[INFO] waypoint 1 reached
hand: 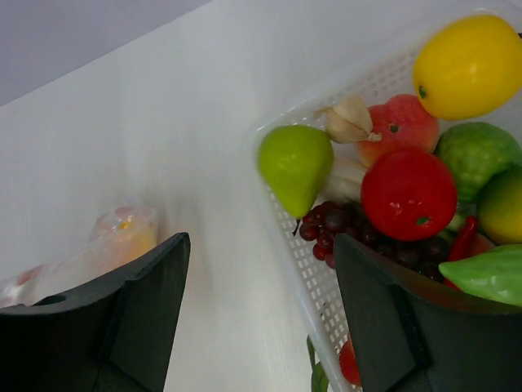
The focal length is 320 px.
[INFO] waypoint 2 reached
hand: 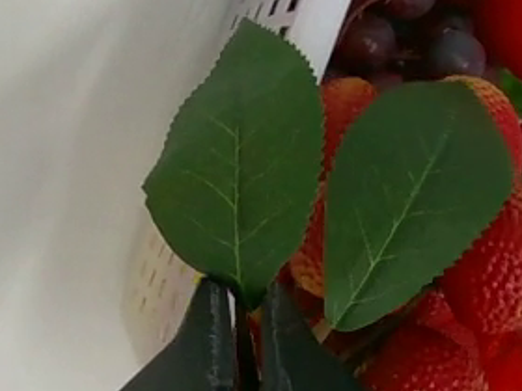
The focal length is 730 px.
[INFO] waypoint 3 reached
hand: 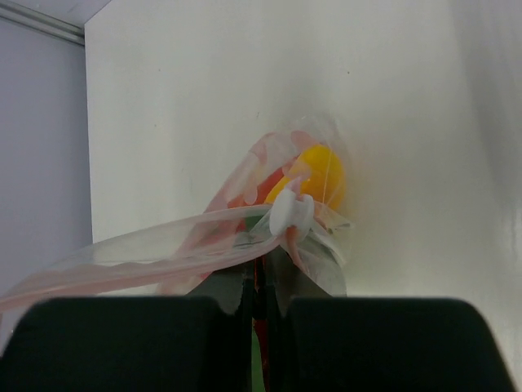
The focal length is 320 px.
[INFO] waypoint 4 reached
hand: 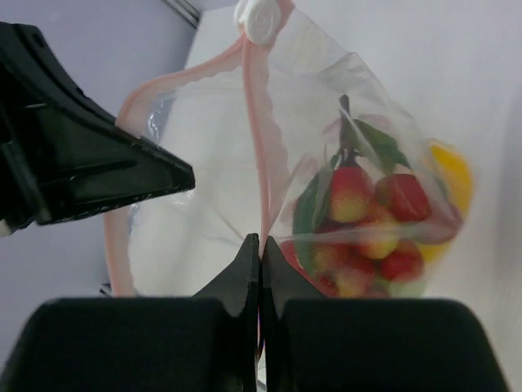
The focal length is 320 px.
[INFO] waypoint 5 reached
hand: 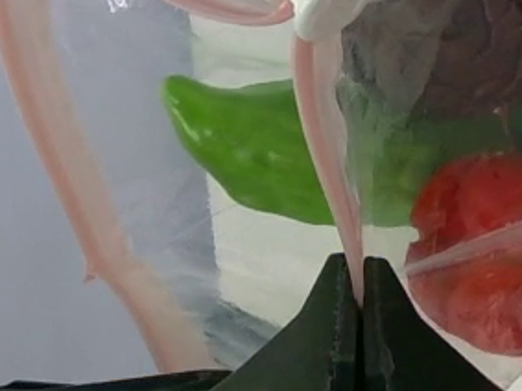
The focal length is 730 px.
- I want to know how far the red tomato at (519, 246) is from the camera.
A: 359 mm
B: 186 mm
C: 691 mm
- B
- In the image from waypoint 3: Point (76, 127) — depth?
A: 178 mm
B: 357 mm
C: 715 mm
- C
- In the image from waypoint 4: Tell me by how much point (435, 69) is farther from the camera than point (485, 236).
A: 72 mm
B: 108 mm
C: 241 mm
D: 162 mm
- A
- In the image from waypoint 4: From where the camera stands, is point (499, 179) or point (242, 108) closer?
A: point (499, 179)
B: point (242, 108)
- A
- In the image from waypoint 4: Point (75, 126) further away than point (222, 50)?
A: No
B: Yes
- A
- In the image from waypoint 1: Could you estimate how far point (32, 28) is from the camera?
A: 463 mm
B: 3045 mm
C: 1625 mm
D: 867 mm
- A
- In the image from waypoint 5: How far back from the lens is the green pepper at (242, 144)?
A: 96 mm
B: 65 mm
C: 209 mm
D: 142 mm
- C
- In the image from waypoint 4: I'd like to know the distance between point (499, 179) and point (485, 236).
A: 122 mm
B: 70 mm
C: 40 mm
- B
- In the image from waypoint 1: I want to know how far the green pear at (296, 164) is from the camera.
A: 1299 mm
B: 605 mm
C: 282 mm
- C
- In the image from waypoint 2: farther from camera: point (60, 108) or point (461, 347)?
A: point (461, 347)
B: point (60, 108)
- B
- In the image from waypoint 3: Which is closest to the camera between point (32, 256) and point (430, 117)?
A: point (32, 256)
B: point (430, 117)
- B
